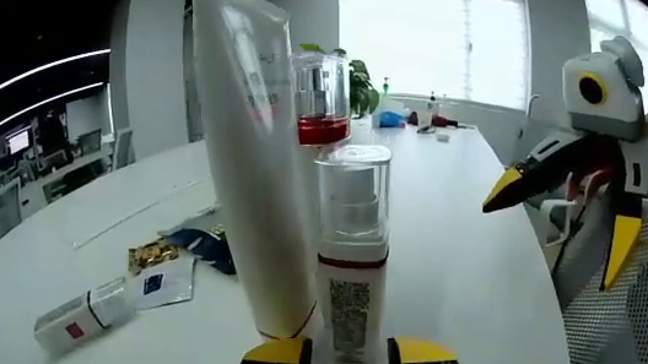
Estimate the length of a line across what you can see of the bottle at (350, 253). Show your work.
Actual span ≈ 2.7 cm
Endpoints: (319, 253), (388, 253)
Apparent span = 388 - 319 = 69 px
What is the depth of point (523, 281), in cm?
19.7
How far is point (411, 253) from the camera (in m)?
0.247
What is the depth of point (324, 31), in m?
2.062
